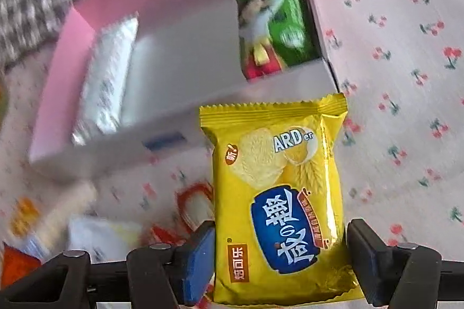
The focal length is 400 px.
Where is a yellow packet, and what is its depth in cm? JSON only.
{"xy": [282, 251], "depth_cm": 12.4}
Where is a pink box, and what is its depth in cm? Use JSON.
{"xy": [184, 62], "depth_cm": 32.5}
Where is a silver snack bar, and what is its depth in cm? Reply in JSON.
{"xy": [99, 112], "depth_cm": 29.4}
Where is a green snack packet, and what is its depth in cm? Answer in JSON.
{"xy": [276, 40], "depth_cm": 23.9}
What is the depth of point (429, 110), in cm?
23.2
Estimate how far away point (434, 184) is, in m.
0.211
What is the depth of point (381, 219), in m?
0.213
